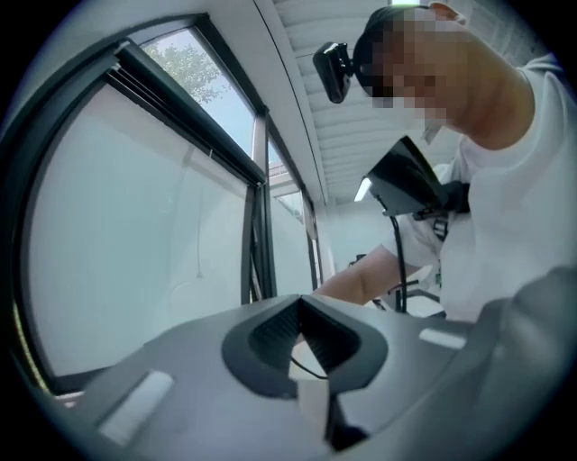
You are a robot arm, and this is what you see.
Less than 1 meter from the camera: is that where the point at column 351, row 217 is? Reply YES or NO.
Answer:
NO
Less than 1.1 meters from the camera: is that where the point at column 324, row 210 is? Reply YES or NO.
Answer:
NO
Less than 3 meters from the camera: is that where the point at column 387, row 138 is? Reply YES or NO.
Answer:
YES
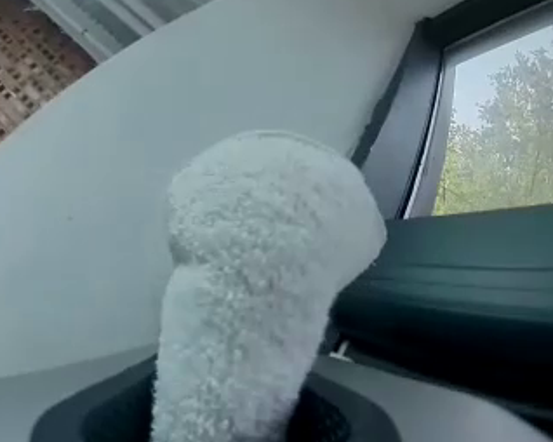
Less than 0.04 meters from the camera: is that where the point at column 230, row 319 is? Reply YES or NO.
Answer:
NO
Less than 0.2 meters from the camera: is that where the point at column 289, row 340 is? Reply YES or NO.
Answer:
YES
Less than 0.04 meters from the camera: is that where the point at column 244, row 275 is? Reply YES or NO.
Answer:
NO
